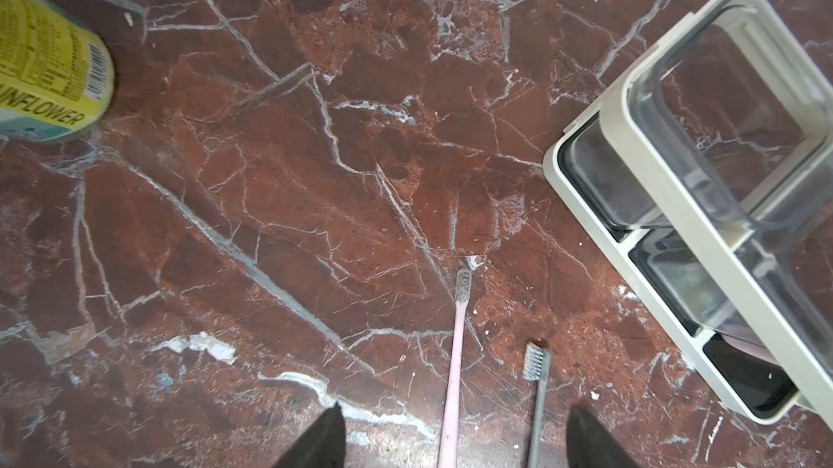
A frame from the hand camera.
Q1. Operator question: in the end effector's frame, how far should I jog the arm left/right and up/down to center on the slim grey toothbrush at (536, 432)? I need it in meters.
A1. You'd move 0.056 meters right and 0.117 meters down.

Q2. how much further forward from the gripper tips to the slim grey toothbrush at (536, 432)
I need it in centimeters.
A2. Around 7.6 centimeters to go.

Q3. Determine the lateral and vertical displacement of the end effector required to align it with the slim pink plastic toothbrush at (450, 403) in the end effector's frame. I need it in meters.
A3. Shift 0.002 meters left and 0.100 meters down.

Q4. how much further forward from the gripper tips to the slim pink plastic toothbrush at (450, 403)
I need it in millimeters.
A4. It's 84 millimeters.

